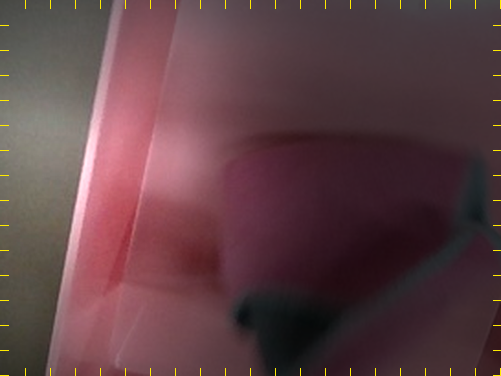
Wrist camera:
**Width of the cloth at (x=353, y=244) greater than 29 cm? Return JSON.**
{"answer": false}

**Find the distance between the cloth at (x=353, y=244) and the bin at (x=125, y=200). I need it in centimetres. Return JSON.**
{"answer_cm": 11.9}

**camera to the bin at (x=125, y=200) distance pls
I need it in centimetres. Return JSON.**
{"answer_cm": 36.1}

